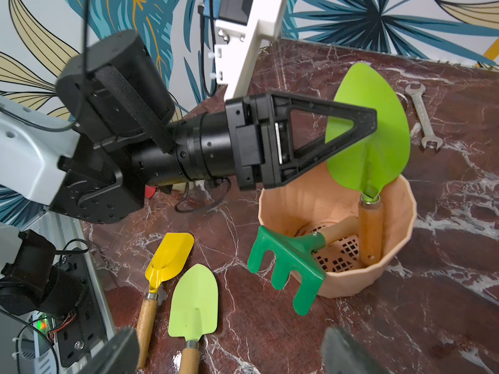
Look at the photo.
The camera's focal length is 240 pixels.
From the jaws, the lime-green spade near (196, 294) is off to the left as seen in the photo.
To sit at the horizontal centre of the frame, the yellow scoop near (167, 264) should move right.
